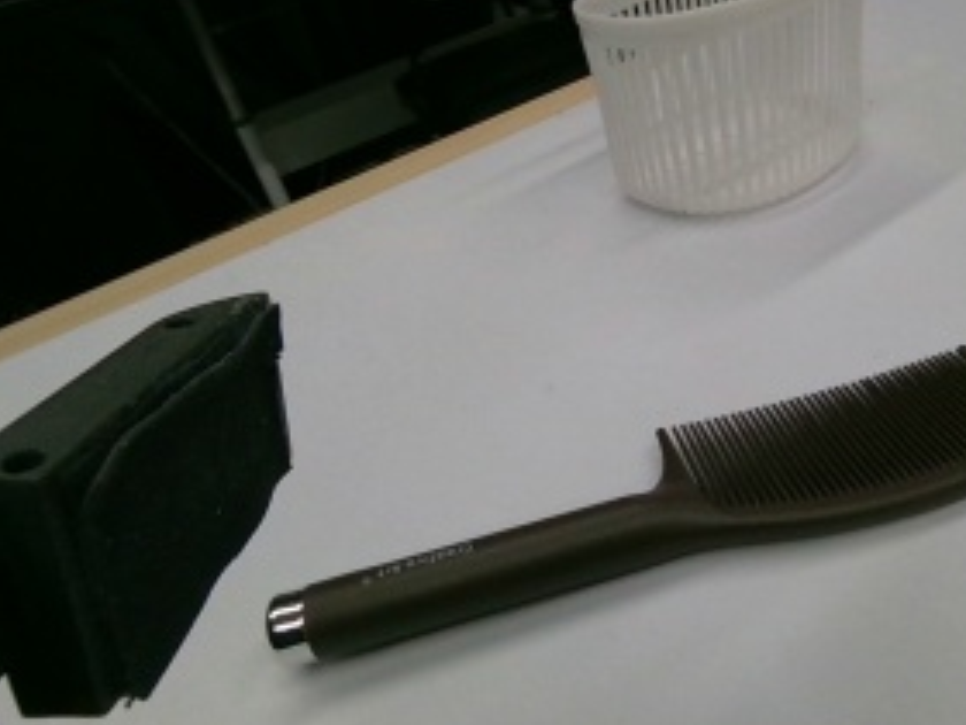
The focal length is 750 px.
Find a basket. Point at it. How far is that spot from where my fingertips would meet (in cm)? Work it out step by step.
Where the fingertips would meet: pixel (657, 335), depth ≈ 11.2 cm
Basket: pixel (719, 32), depth ≈ 28.4 cm
Ahead = object depth - fingertip depth = 28.4 - 11.2 = 17.2 cm
Right of the fingertips ≈ 3.9 cm
Down from the fingertips ≈ -11.2 cm
Straight-line distance = sqrt(ahead^2 + right^2 + down^2) = sqrt(17.2^2 + 3.9^2 + (-11.2)^2) = 20.9 cm
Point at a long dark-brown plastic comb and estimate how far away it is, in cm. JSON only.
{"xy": [819, 464], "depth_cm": 20.8}
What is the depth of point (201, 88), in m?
1.575
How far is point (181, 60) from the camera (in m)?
1.539
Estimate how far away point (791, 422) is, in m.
0.225
